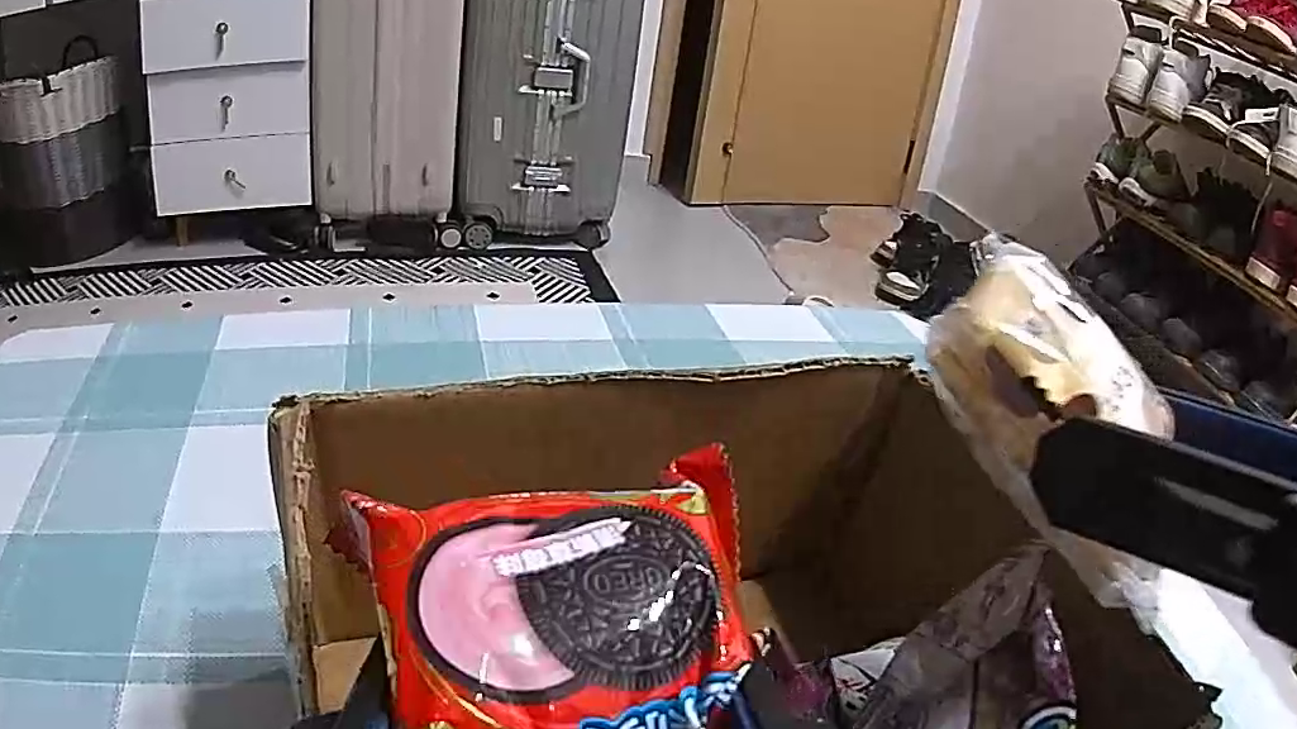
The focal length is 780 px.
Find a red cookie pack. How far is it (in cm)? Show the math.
Location: (558, 632)
Endpoints: (393, 676), (745, 629)
Apparent size = sqrt((745 - 393)^2 + (676 - 629)^2) = 355 px
Actual size ≈ 4.8 cm
Distance = focal length * actual size / apparent size = 780 * 4.8 / 355 = 10.5 cm
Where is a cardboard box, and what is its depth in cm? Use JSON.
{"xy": [867, 511], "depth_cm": 33.6}
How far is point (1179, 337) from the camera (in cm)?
150.7
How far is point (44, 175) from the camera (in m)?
1.693
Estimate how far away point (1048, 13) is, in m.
1.932
